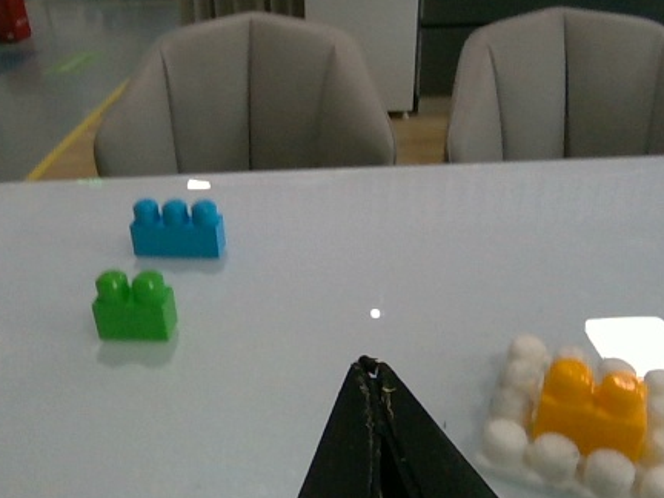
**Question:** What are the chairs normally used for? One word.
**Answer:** Sitting

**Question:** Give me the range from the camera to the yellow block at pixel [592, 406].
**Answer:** 40.3 centimeters

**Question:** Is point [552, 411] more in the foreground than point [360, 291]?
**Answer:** yes

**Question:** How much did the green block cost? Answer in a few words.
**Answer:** Can't tell from the photo

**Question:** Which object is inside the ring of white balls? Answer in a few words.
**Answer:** The orange toy block

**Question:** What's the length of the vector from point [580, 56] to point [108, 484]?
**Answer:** 95.4 centimeters

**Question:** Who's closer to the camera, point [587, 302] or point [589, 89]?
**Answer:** point [587, 302]

